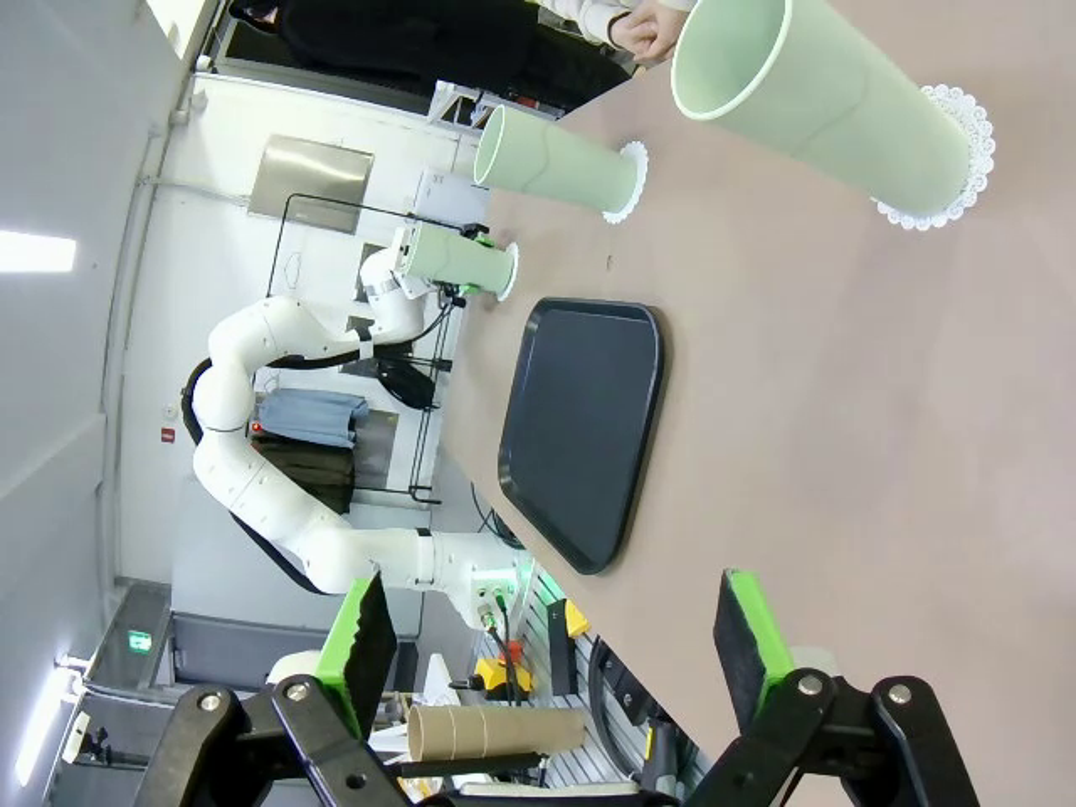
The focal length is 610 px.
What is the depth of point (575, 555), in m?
0.60
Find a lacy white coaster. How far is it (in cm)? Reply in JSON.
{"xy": [959, 105], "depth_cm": 25.9}
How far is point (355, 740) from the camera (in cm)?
8.2
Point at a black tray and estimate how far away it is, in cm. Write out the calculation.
Location: (592, 360)
Opposite edges: (551, 544), (605, 301)
Size in the image = √((605 - 551)² + (544 - 301)²) = 249 px
Physical size ≈ 26.6 cm
Depth = focal length · physical size / size in the image = 610 · 26.6 / 249 = 65.2 cm
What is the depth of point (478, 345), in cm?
105.9
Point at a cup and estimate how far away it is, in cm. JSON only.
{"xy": [779, 71], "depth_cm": 19.8}
